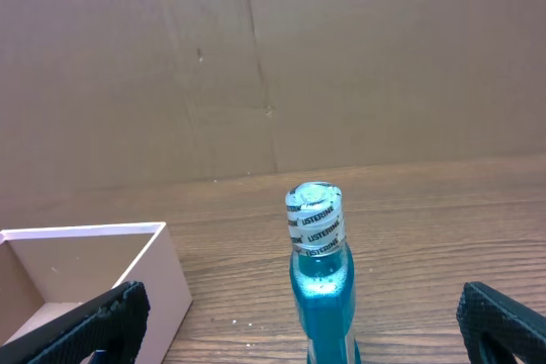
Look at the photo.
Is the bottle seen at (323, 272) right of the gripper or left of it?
right
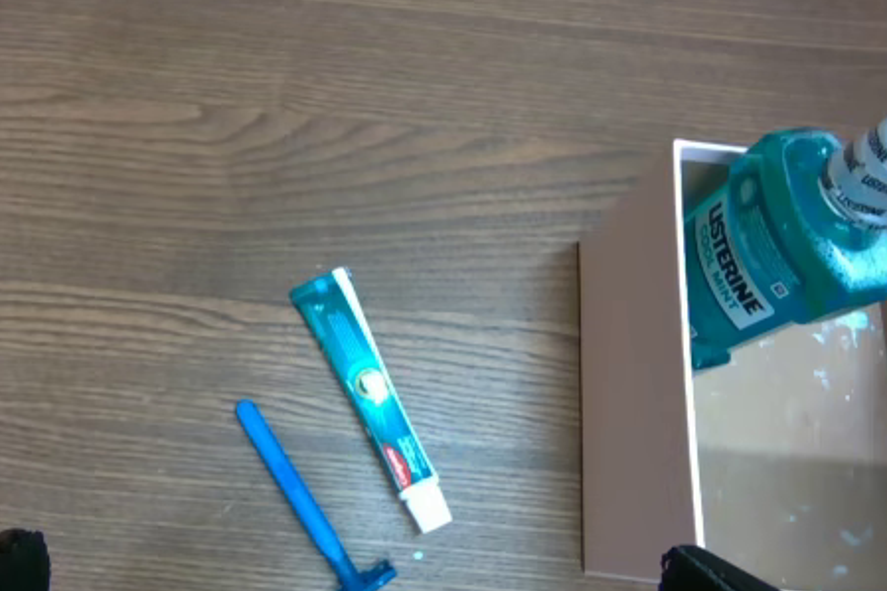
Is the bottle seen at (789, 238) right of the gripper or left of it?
right
